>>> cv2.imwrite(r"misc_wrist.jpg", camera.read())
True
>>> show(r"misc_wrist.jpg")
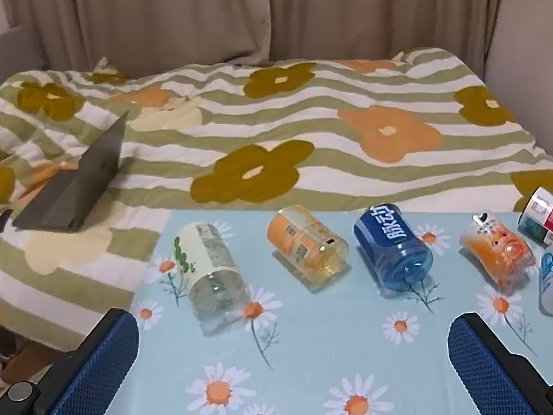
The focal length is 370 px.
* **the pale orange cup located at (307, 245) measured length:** 4 inches.
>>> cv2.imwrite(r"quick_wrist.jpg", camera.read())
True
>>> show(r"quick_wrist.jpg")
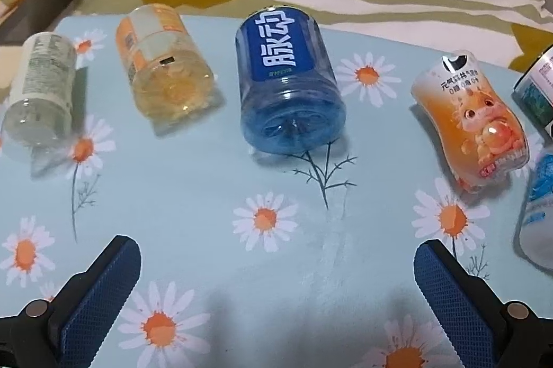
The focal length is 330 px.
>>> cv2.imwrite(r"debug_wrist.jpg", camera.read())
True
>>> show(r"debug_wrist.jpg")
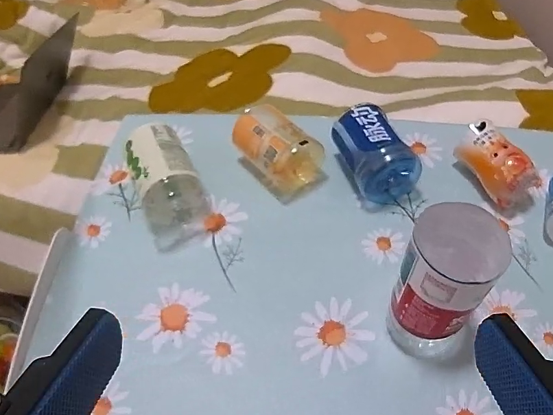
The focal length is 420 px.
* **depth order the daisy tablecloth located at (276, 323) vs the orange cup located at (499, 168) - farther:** The orange cup.
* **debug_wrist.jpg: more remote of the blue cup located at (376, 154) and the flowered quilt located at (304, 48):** The flowered quilt.
